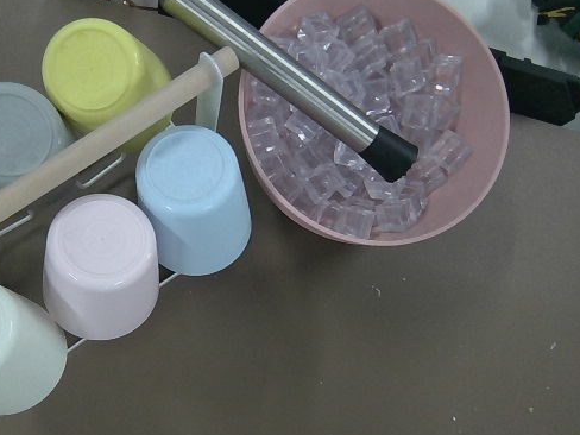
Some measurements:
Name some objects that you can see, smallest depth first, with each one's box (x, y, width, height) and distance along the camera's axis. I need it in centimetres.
light pink cup: [44, 194, 115, 146]; 28.8 cm
blue cup: [135, 126, 116, 150]; 30.0 cm
yellow cup: [42, 18, 129, 134]; 30.3 cm
clear plastic ice cube: [246, 116, 38, 44]; 40.7 cm
clear plastic ice cube: [297, 11, 42, 38]; 41.4 cm
clear plastic ice cube: [333, 204, 43, 35]; 41.5 cm
clear plastic ice cube: [336, 5, 41, 39]; 42.3 cm
clear plastic ice cube: [284, 111, 39, 34]; 42.3 cm
clear plastic ice cube: [352, 33, 38, 41]; 42.4 cm
clear plastic ice cube: [376, 198, 40, 34]; 42.8 cm
clear plastic ice cube: [428, 55, 36, 44]; 43.0 cm
clear plastic ice cube: [428, 130, 45, 45]; 43.1 cm
clear plastic ice cube: [390, 56, 35, 41]; 43.2 cm
clear plastic ice cube: [360, 168, 45, 33]; 43.4 cm
clear plastic ice cube: [379, 19, 38, 36]; 43.4 cm

